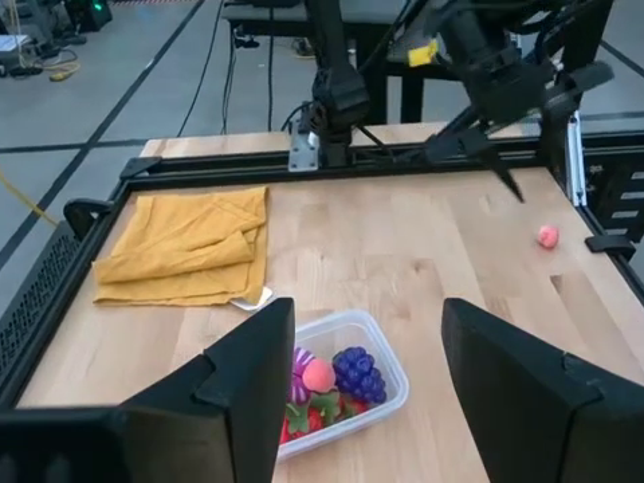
which is deeper pixel (x=238, y=103) or pixel (x=212, y=193)
Answer in a sentence.
Pixel (x=238, y=103) is further.
If I'm looking through this camera, how far away is pixel (x=6, y=46)? Give it in metres. Answer in a sentence.
It's 3.749m away.
Pixel (x=423, y=364) is how far from the camera? Give it in metres. Answer in a sentence.
That's 0.480m.
Report the depth value at pixel (x=298, y=220). Give it in metres. Tell me briefly.
0.681m from the camera.
